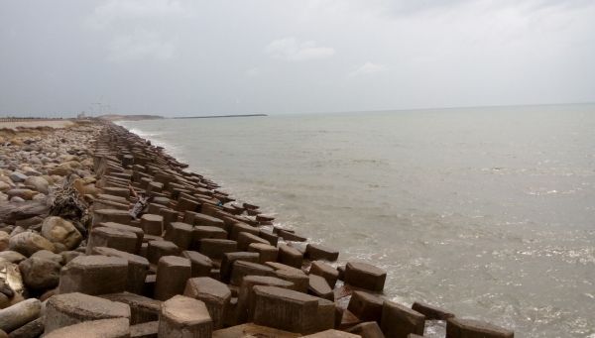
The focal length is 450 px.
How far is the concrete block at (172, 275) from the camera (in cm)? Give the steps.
Endpoints: (165, 255), (165, 300)
Real size ≈ 31.7 cm
Size in the image = 300 - 255 = 45 px
Depth = focal length · real size / size in the image = 450 · 31.7 / 45 = 317.0 cm
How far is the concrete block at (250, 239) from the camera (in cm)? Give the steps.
Endpoints: (238, 247), (266, 240)
Real size ≈ 33.3 cm
Size in the image = √((266 - 238)² + (247 - 240)²) = 29 px
Depth = focal length · real size / size in the image = 450 · 33.3 / 29 = 516.7 cm
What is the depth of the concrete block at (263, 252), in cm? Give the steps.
Endpoints: (248, 250), (278, 252)
Real size ≈ 32.2 cm
Size in the image = √((278 - 248)² + (252 - 250)²) = 30 px
Depth = focal length · real size / size in the image = 450 · 32.2 / 30 = 483.0 cm
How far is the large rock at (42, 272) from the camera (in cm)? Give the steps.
Endpoints: (19, 267), (61, 267)
Real size ≈ 34.2 cm
Size in the image = 61 - 19 = 42 px
Depth = focal length · real size / size in the image = 450 · 34.2 / 42 = 366.4 cm
